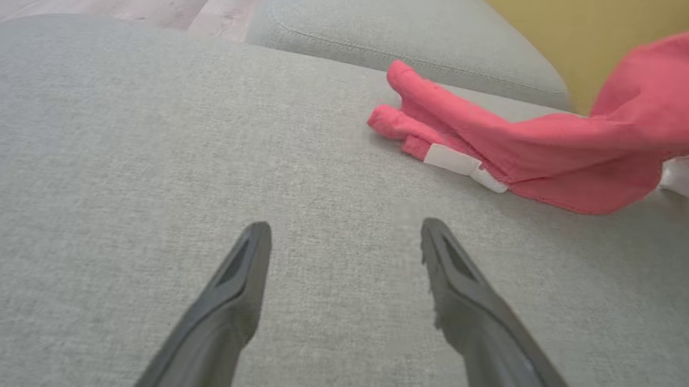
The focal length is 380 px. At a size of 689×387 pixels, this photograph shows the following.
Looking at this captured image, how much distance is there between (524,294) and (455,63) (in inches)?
18.59

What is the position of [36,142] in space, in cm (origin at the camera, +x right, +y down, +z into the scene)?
(-17.2, -2.9, 20.8)

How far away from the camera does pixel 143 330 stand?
0.485ft

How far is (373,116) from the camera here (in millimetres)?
270

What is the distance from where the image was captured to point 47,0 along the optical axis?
1173 mm

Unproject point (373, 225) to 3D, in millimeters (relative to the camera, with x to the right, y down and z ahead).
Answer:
(16, 18, 213)

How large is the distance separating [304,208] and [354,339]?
0.253 feet

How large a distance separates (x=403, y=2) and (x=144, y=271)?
2.122ft

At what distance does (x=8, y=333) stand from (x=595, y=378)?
0.250 meters

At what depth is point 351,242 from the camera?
0.659 feet

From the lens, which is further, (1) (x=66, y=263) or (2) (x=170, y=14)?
(2) (x=170, y=14)

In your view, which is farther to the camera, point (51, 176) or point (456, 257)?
point (51, 176)

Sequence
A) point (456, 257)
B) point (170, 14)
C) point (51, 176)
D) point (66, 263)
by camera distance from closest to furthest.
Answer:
point (456, 257), point (66, 263), point (51, 176), point (170, 14)

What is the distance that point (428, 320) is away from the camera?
0.178m

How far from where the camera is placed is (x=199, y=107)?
26.2 cm

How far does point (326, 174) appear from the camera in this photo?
236 mm

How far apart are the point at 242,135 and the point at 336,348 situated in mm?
149

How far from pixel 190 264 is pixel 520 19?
100.8 cm

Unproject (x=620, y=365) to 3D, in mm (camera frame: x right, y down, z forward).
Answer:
(137, 86, 184)

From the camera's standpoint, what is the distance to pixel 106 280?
0.158 meters

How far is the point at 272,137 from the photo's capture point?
25.3 centimetres

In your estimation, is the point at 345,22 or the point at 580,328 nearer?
the point at 580,328

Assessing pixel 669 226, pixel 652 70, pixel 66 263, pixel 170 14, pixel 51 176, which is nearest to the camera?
pixel 66 263
